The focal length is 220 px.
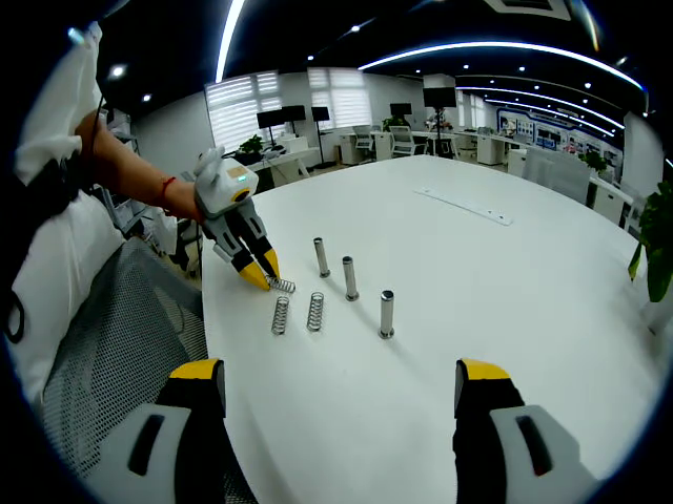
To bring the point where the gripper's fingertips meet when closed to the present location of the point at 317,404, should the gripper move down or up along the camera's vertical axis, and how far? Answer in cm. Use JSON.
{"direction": "down", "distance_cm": 6.9}

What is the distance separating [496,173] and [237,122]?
15.279ft

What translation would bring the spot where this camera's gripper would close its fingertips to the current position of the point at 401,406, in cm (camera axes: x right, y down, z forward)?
(4.8, 6.5, 3.0)

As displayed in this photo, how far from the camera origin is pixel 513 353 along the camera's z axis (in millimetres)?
166

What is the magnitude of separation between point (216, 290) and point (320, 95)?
5360mm

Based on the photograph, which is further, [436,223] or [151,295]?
[436,223]

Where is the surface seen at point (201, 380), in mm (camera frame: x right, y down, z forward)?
(-62, 54, 74)

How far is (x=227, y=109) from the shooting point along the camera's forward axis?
329.6cm

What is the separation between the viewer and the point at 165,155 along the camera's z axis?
2.984m

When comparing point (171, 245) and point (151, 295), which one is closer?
point (151, 295)

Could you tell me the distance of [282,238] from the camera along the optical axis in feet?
1.452

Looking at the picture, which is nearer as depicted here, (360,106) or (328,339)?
(328,339)

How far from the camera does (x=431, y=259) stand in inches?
12.61

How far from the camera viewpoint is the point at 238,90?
320.0cm

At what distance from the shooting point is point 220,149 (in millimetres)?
215

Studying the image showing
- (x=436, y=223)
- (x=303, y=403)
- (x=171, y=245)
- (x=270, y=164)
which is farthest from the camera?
(x=270, y=164)

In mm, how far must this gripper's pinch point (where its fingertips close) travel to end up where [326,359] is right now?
94

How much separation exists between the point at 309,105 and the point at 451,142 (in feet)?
10.333

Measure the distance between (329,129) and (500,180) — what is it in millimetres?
4830

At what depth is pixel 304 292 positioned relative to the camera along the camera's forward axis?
29.9cm

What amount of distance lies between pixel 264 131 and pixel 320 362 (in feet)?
16.134

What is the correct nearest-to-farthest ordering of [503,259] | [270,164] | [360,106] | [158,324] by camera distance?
[158,324]
[503,259]
[270,164]
[360,106]

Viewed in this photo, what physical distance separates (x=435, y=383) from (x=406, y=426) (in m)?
0.050

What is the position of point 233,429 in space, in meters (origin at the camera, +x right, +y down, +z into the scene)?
(-0.100, 0.159, 0.143)

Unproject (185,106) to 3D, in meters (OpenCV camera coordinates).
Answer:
(-3.094, -3.060, 2.766)

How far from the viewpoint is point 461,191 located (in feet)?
1.865

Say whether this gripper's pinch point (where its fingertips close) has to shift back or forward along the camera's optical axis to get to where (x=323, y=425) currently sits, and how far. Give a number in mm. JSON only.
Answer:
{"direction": "forward", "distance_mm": 24}
